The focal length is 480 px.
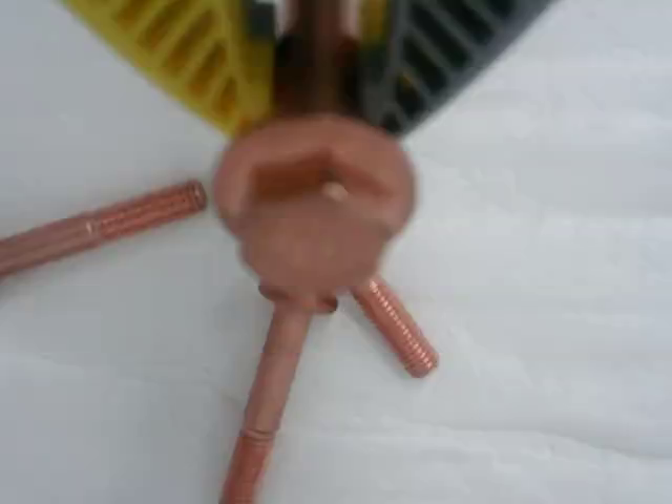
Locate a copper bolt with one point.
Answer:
[313, 205]

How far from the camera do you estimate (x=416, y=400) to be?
169 mm
